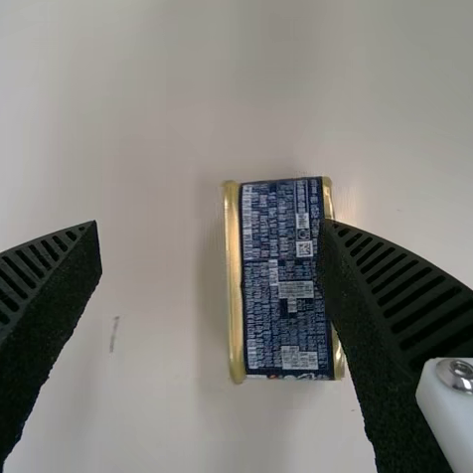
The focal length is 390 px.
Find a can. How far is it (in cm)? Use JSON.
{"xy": [283, 338], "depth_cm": 19.5}
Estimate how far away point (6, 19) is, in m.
0.32
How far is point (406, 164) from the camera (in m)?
0.23
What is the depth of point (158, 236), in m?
0.26
